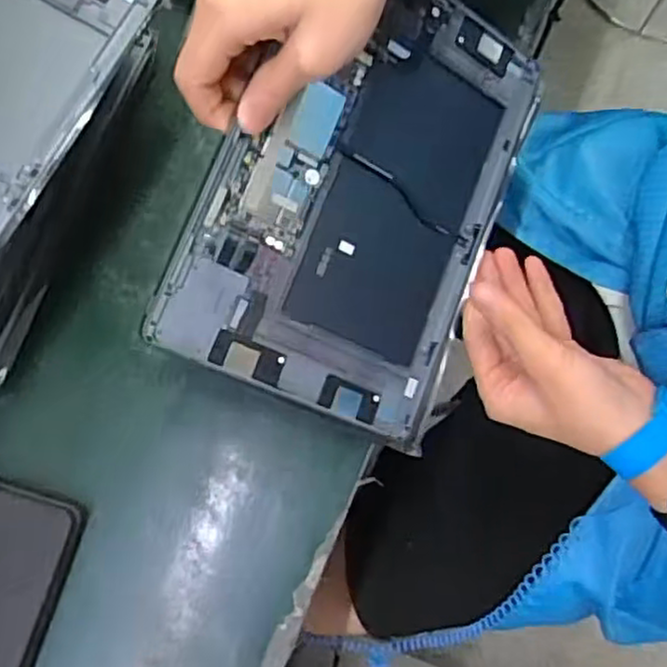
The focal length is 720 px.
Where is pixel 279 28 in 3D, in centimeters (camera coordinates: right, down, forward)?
(-2.5, -14.0, 32.8)

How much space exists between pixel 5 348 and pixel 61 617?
6.32 inches

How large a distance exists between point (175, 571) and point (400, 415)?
16.1cm

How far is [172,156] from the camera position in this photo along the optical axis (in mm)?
474

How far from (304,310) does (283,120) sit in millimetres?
102

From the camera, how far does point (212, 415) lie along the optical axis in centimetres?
45.6

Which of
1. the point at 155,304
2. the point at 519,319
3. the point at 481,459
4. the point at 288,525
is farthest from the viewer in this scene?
the point at 481,459

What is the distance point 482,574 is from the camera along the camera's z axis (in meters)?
0.601

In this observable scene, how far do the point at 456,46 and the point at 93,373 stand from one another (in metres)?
0.300

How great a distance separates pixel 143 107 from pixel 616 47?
995mm

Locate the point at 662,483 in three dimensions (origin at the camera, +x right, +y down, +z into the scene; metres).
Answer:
(0.183, 0.084, 0.399)

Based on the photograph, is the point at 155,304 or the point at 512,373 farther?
the point at 512,373

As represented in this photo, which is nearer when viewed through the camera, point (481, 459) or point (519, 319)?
point (519, 319)

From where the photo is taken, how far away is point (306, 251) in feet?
1.288

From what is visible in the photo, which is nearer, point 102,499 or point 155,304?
point 155,304

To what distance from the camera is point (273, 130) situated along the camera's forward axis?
14.81 inches

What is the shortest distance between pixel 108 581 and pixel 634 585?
40.0cm

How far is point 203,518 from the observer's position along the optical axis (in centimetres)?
44.4

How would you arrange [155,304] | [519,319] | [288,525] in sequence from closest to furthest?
[155,304] < [519,319] < [288,525]

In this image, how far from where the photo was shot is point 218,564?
17.15 inches

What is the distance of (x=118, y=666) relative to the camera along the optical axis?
42.9 cm

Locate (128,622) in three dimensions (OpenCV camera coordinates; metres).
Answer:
(-0.119, 0.167, 0.431)

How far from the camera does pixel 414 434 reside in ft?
1.395
